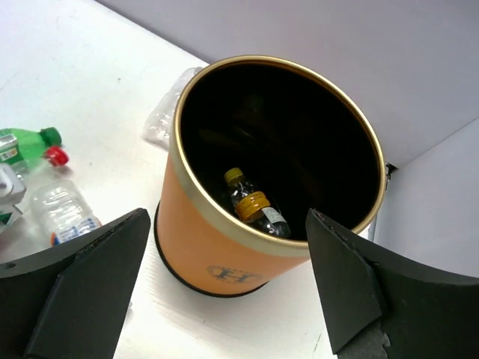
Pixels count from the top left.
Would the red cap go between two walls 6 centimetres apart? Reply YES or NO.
YES

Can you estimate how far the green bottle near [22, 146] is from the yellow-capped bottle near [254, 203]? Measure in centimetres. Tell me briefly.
Straight line: 35.4 centimetres.

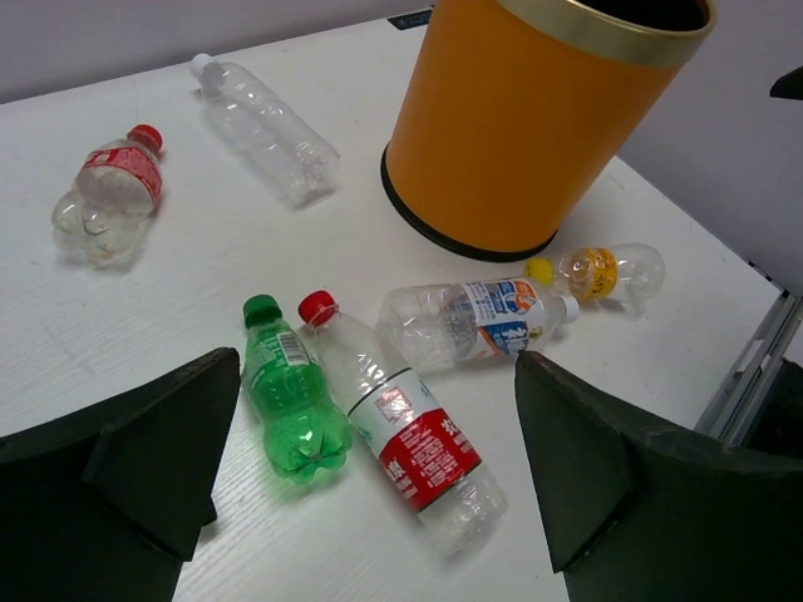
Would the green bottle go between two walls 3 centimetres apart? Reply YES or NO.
NO

